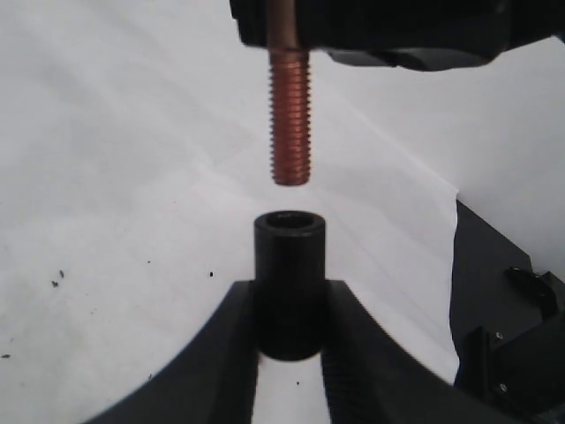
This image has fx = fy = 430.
I want to know how far the sleeve at pixel (x=290, y=283) is from the copper bolt at pixel (x=290, y=124).
Answer: 3.8 cm.
Measure the width of the sleeve from the image.
Answer: 1.8 cm.
Give me a length estimate for the sleeve.
Answer: 3.8 cm.
Can you tell how far the copper bolt is from the camera?
Answer: 10.1 cm.
The sleeve is how far from the camera?
Answer: 10.4 cm.
